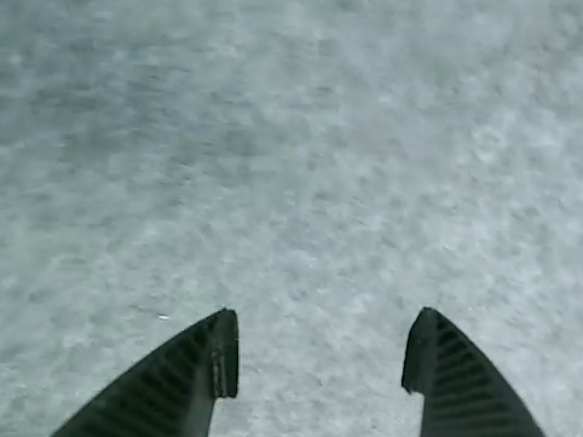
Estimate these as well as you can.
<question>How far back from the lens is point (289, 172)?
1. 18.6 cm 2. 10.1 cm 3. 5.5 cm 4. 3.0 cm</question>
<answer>1</answer>
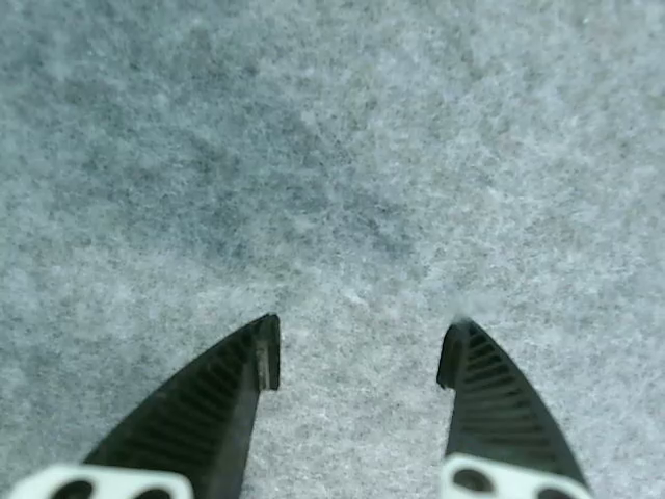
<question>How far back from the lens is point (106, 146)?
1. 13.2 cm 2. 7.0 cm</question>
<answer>1</answer>
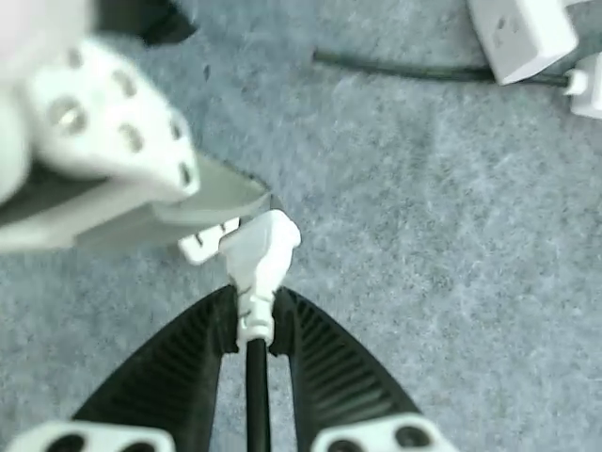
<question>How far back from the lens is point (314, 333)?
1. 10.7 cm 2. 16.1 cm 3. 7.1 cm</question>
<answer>1</answer>
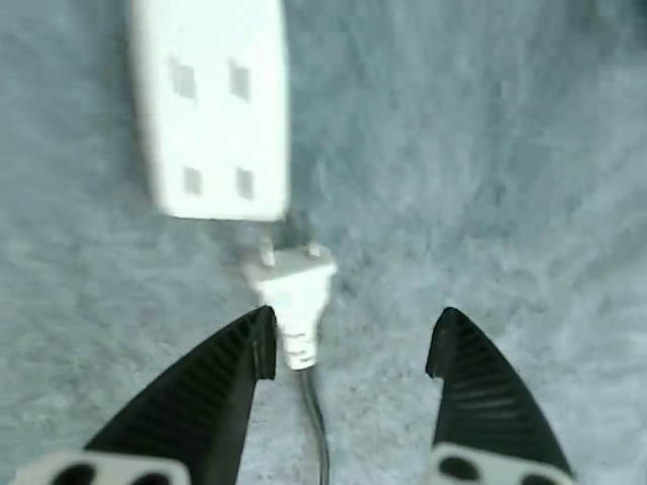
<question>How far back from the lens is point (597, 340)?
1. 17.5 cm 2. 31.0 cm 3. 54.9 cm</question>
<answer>1</answer>
